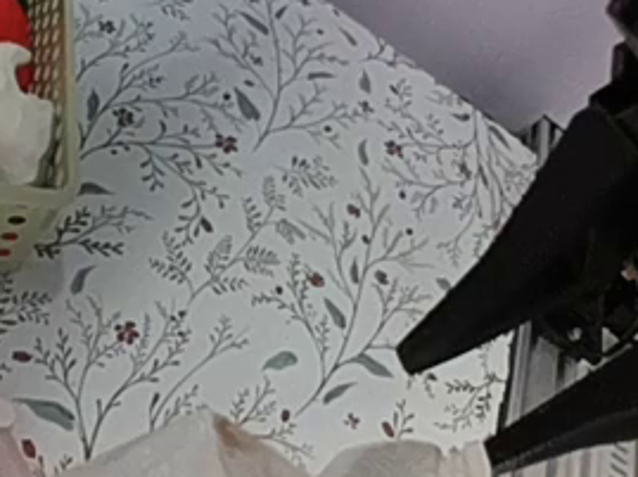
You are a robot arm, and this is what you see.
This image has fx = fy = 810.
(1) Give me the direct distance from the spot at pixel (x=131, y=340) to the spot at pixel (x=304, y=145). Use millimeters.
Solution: 234 mm.
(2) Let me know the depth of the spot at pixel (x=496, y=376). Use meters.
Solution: 0.561 m.
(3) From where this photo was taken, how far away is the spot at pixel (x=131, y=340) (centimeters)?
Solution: 42.5 cm.
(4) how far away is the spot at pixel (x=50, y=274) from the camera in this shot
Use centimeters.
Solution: 42.2 cm.
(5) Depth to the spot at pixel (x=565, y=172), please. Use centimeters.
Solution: 18.9 cm.
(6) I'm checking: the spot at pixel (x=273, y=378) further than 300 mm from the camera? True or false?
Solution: True.
